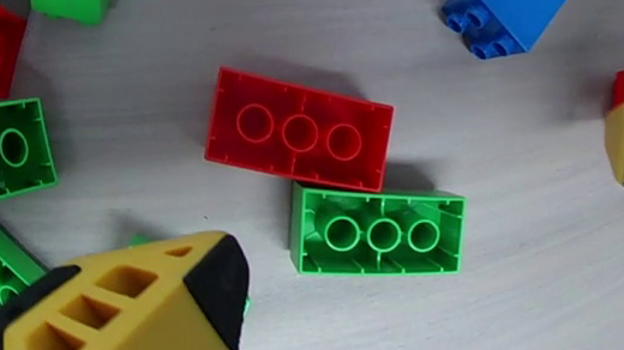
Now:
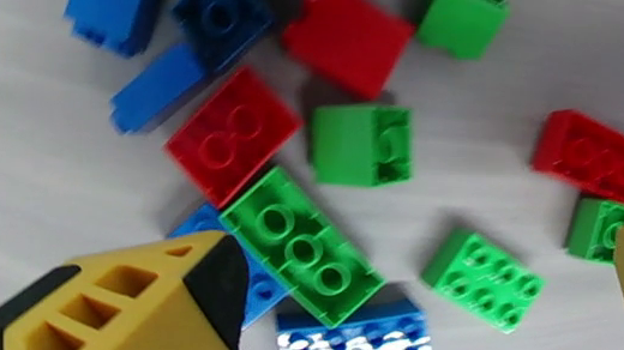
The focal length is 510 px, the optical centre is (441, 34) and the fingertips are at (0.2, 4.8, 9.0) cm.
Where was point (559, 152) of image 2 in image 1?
[212, 129]
